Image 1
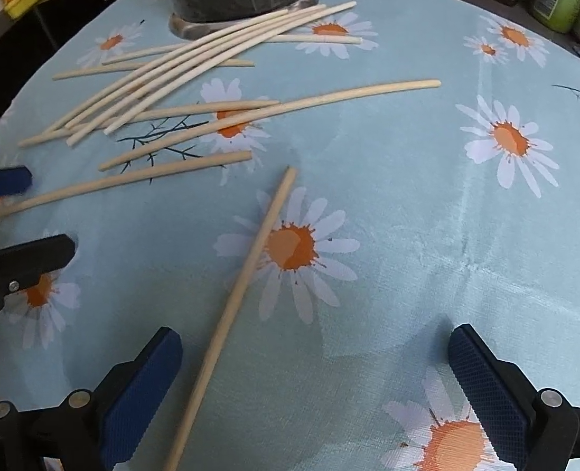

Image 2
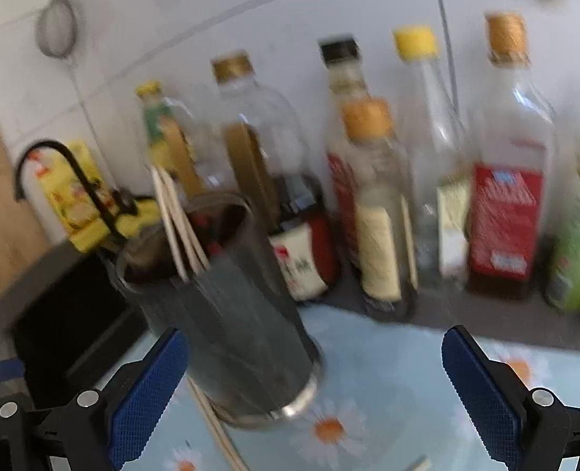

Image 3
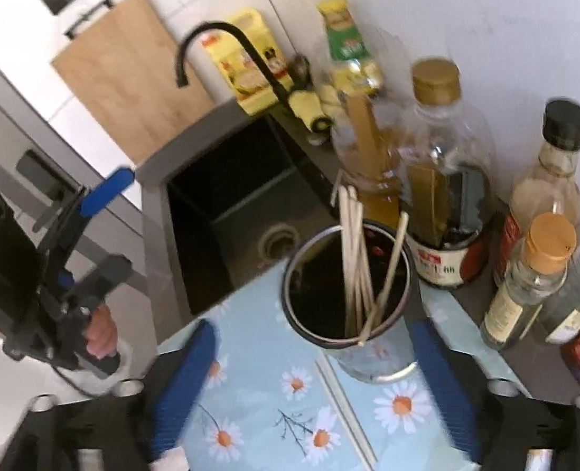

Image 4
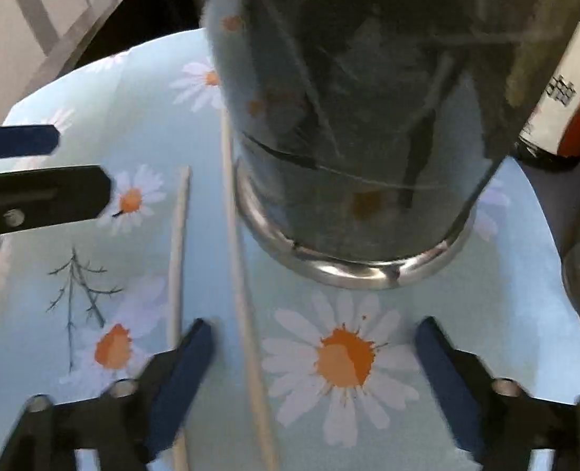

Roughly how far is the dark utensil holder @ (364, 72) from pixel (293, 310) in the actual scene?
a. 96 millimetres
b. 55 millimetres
a
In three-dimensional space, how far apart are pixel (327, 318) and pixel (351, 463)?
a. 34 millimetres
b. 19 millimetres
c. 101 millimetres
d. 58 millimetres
d
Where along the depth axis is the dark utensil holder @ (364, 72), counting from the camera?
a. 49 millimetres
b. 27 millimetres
a
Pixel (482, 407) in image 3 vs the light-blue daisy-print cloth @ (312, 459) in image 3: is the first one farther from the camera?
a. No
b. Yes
a
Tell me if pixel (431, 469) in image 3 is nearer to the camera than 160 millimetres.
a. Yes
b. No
b
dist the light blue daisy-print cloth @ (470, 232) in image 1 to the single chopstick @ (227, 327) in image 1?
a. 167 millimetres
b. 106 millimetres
b
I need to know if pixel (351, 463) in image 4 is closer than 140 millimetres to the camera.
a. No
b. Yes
b
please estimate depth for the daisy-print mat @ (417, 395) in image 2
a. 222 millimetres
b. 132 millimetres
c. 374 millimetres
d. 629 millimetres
a
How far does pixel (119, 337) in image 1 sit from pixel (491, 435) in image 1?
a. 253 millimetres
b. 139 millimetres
b
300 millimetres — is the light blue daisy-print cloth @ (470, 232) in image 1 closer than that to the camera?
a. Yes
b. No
a
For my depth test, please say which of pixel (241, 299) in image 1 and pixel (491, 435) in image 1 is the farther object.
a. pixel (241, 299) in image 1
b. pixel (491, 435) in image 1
a
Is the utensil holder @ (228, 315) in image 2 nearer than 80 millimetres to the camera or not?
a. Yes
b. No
b
